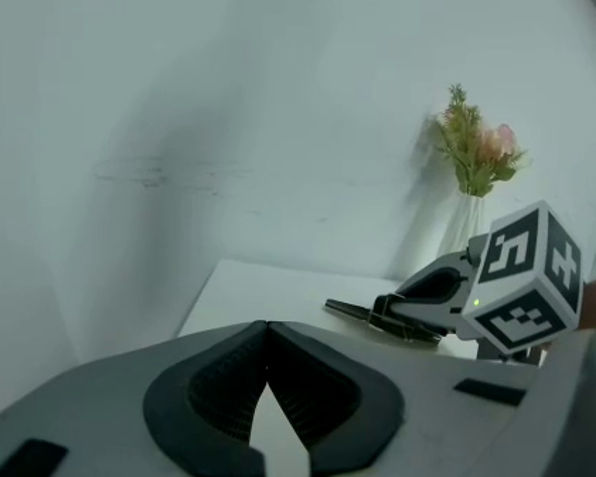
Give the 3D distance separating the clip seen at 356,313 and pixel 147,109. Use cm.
Approx. 51.3 centimetres
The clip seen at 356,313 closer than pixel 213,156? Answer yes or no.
Yes
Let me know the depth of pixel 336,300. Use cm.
Approx. 32.5 centimetres
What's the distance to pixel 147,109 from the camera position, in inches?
Approx. 12.0 inches
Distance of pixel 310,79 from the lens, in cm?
Approx. 32.7 centimetres
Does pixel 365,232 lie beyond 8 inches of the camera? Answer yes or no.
Yes
